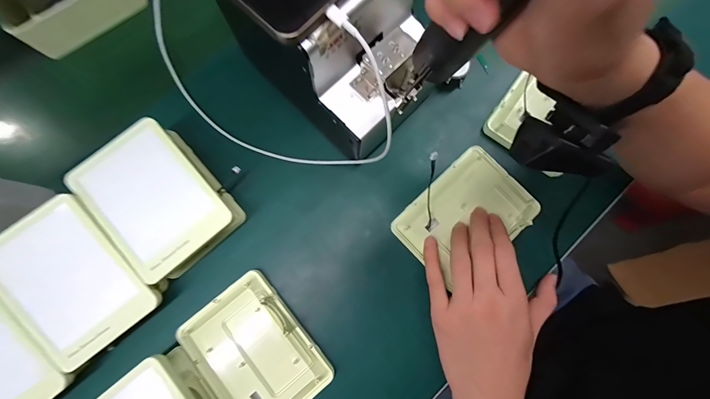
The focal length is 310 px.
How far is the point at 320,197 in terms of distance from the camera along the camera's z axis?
33.9 centimetres

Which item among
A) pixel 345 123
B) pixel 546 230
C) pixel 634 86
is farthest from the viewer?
pixel 546 230

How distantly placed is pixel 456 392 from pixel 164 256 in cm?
30.1

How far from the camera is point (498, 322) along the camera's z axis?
0.908 feet

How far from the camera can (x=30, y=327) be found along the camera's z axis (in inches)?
10.64

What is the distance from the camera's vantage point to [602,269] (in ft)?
2.471

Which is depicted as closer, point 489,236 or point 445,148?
point 489,236

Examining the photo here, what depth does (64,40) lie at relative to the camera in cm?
37.0

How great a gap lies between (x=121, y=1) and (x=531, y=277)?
0.572 meters

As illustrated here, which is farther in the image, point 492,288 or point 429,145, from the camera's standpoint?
point 429,145

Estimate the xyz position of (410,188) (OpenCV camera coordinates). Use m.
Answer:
(0.063, -0.013, 0.350)

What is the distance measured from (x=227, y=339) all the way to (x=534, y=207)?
0.342 metres

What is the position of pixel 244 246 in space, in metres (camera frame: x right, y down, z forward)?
(-0.120, 0.050, 0.332)

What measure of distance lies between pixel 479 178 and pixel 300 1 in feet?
0.824

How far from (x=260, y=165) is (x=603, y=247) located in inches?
32.65

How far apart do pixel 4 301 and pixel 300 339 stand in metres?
0.259

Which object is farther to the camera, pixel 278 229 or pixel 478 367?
pixel 278 229

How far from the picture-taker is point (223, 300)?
0.311m

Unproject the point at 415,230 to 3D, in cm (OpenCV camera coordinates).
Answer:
(6.3, 3.2, 32.2)

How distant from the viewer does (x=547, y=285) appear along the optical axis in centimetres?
31.3

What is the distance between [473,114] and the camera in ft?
1.166

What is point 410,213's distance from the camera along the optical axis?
32.7cm

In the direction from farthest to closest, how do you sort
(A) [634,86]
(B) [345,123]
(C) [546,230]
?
(C) [546,230]
(B) [345,123]
(A) [634,86]
